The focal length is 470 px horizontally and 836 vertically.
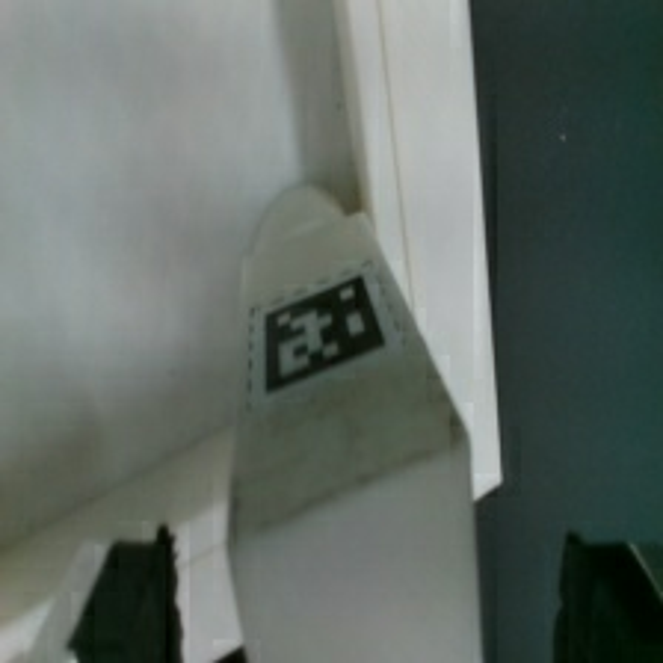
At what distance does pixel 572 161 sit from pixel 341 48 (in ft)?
0.275

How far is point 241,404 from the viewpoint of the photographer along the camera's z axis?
0.080 metres

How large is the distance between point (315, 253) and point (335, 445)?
4.9 centimetres

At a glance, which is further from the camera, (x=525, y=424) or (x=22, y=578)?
(x=525, y=424)

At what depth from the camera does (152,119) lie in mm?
131

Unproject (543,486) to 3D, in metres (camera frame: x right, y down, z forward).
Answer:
(0.081, 0.035, 0.183)

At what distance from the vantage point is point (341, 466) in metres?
0.063

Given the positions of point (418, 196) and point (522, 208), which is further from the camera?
point (522, 208)

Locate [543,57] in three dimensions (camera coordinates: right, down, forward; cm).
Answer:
(6.5, -4.8, 14.9)

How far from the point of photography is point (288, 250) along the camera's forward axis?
0.380 ft

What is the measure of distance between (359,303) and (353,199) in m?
0.059

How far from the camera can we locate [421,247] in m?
0.124

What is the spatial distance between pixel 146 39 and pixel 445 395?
102mm

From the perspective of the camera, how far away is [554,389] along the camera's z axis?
0.574ft

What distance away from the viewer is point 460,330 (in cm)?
13.1

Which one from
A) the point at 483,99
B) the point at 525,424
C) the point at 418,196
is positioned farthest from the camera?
the point at 525,424

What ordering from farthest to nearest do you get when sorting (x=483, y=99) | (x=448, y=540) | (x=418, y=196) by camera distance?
(x=483, y=99)
(x=418, y=196)
(x=448, y=540)

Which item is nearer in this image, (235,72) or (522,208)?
(235,72)

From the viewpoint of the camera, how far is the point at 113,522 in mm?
142

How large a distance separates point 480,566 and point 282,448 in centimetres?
14.1

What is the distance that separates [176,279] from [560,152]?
0.415 feet

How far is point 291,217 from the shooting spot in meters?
0.136

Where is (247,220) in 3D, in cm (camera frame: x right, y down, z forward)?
(-2.7, -1.8, 14.1)
